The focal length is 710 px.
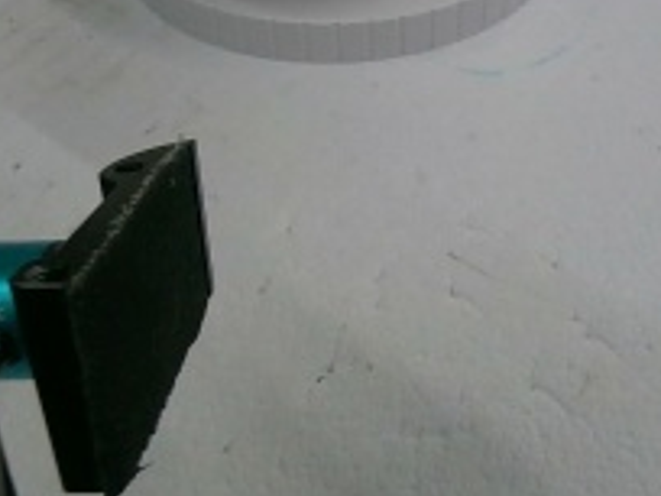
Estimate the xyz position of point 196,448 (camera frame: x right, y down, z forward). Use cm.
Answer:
(-2.8, 4.2, 15.3)

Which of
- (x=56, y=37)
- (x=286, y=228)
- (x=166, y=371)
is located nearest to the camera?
(x=166, y=371)

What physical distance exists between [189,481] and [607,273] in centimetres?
10.8

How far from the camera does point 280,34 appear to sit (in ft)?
0.72

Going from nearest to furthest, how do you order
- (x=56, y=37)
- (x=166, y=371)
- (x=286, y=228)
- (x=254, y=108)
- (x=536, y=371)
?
(x=166, y=371) → (x=536, y=371) → (x=286, y=228) → (x=254, y=108) → (x=56, y=37)

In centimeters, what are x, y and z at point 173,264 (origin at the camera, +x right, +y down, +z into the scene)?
(-2.2, 0.2, 10.0)

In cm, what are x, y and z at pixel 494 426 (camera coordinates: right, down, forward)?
(3.5, 3.8, 15.0)

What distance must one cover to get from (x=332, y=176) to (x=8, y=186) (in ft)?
0.29

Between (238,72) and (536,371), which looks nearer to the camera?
(536,371)

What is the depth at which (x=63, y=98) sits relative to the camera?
0.22 metres

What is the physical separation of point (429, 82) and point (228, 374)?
0.11m

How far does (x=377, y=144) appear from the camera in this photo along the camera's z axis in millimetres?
201

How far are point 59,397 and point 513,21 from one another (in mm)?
200

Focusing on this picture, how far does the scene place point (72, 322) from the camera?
0.246 ft

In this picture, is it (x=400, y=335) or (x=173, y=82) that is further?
(x=173, y=82)

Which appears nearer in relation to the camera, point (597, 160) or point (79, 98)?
point (597, 160)

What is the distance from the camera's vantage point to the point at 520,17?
0.23 m

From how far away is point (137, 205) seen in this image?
0.09 meters

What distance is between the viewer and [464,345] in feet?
0.53

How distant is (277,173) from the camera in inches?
7.75

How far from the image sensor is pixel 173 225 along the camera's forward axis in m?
0.10

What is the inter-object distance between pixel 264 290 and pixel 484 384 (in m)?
0.06

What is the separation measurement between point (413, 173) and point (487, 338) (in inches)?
2.12
